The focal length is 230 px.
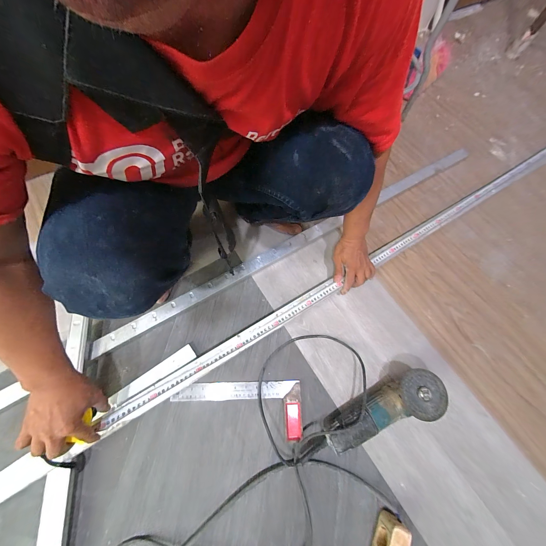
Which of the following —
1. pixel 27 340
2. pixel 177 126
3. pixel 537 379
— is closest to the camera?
pixel 177 126

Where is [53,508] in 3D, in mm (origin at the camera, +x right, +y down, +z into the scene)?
(-420, 452, 442)

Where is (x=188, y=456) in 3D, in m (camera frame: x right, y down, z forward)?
(-0.186, 0.403, 0.507)

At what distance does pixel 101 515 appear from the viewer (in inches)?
18.47

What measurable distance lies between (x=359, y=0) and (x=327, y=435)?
26.31 inches

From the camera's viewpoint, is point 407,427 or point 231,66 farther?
point 407,427

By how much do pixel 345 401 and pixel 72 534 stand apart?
2.035ft

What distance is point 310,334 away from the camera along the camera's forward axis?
621 millimetres

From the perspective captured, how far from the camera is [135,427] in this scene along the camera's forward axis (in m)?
0.526

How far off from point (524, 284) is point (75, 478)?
1.266m

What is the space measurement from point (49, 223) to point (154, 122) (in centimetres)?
17.6

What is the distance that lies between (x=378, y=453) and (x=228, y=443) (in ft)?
1.136

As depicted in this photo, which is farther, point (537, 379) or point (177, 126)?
point (537, 379)

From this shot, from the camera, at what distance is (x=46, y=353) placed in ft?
1.178

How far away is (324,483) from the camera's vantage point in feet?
1.651

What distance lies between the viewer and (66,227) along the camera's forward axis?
251mm

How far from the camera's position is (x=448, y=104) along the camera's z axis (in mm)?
1089

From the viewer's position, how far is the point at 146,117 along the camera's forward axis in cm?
20.4

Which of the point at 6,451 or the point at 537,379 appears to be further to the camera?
the point at 537,379

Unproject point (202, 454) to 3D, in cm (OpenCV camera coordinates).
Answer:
(-15.6, 40.3, 51.2)

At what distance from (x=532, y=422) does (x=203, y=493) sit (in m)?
0.804

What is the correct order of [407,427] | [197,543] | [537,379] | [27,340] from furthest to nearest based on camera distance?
[537,379], [407,427], [197,543], [27,340]

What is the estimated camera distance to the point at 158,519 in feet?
1.533
